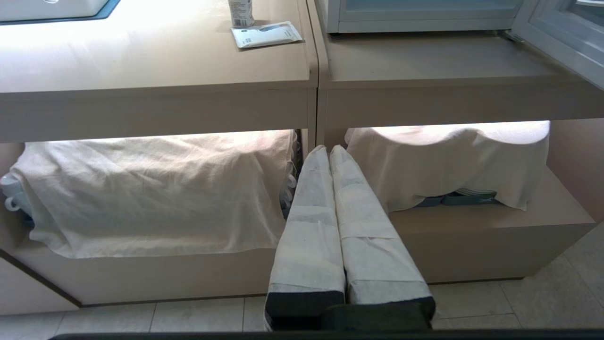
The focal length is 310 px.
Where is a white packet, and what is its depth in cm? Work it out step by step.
Position in the image: (280, 33)
Edges: (235, 38), (297, 31)
Apparent size = √((297 - 235)² + (38 - 31)²) = 62 px
Real size ≈ 12.0 cm
Distance = focal length · real size / apparent size = 310 · 12.0 / 62 = 60.0 cm
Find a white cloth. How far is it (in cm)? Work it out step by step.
Position in the image: (147, 196)
Edges: (30, 202), (279, 190)
Apparent size = √((279 - 30)² + (202 - 190)²) = 249 px
Real size ≈ 65.1 cm
Distance = focal length · real size / apparent size = 310 · 65.1 / 249 = 81.0 cm
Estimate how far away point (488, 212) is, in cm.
90.2
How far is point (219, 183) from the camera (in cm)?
78.9
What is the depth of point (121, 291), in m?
1.028
